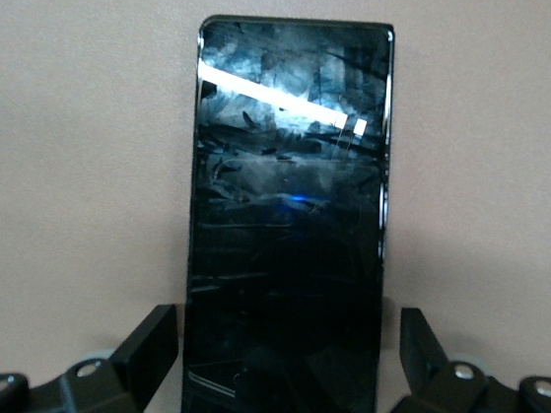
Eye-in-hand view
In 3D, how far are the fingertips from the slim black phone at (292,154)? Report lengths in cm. About 7.3cm.
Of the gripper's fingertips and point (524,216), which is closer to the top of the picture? Point (524,216).
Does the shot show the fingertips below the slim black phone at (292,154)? Yes.
